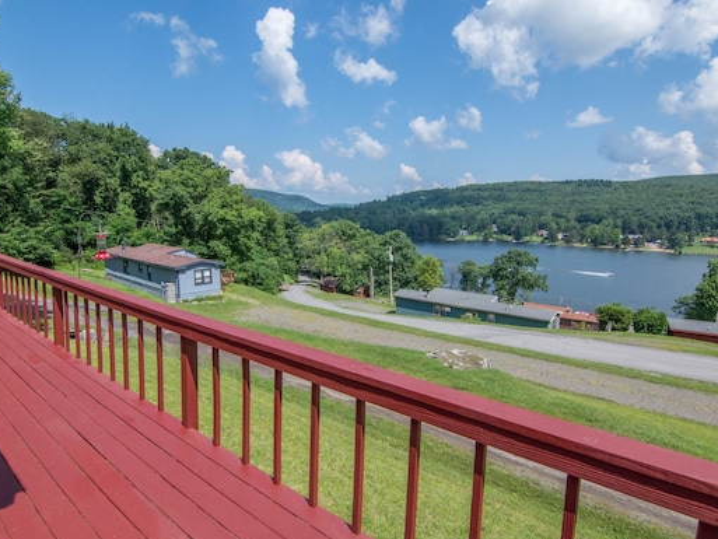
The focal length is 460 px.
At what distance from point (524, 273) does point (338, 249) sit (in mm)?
21227

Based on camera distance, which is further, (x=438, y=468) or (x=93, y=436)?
(x=438, y=468)

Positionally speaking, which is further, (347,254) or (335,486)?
(347,254)

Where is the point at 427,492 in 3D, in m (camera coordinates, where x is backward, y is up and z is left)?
(-4.19, -2.03, -0.62)

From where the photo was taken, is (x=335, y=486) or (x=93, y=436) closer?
(x=93, y=436)

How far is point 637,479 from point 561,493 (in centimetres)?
500

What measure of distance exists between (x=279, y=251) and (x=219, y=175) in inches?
594

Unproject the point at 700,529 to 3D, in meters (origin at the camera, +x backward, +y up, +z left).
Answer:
(-0.92, -0.52, -0.68)

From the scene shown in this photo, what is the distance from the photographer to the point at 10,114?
853 cm

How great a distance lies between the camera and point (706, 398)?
1134 cm

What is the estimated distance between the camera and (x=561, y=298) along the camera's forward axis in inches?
2274

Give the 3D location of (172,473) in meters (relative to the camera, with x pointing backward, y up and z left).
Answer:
(-2.20, -0.98, 0.89)

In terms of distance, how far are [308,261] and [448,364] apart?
47986 millimetres

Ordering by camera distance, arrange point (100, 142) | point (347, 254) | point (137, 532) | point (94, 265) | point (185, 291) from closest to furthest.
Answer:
point (137, 532) < point (185, 291) < point (94, 265) < point (100, 142) < point (347, 254)

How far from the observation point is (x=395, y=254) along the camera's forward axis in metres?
52.5

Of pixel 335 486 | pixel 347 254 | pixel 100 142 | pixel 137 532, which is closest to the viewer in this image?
pixel 137 532

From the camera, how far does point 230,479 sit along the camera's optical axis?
7.07 ft

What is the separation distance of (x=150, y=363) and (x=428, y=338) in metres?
11.5

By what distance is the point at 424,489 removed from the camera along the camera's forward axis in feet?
13.9

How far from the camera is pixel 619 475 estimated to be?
1015mm

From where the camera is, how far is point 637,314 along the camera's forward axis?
109 feet

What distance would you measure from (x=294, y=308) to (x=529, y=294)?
3429 centimetres

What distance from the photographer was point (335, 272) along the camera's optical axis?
5363cm
